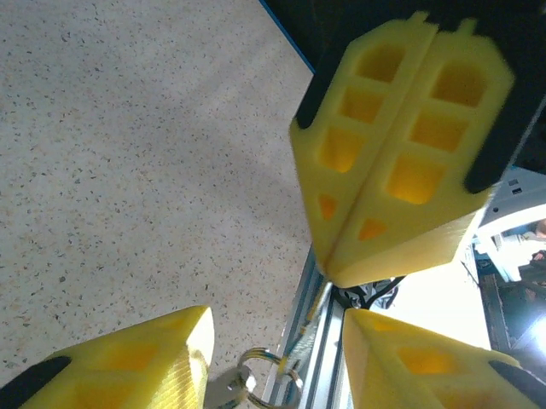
Input: Find out if the spot at x=66, y=234 is farther than 40 centimeters from the camera
Return JSON.
Output: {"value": false}
Input: What's the z-distance of the spot at x=123, y=235 from the camera (cm)? Return JSON.
Output: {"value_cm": 24.9}
Input: Estimate the camera's range to the spot at x=208, y=205. Report lengths in cm. Return JSON.
Output: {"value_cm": 32.0}
Input: How much more depth does the spot at x=81, y=262 have than the spot at x=335, y=72 (cm)? Return JSON.
Output: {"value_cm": 13.7}
Input: Along the viewing direction, how far away is the spot at x=136, y=264 (cm)? Return JSON.
Output: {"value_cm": 24.8}
Input: From where this photo was taken, how far away is the spot at x=301, y=135 (cm)? Return JSON.
Output: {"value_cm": 8.5}
Input: What's the distance between the spot at x=123, y=235 and the spot at x=66, y=234 (cm)? Return JSON.
Output: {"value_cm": 3.8}
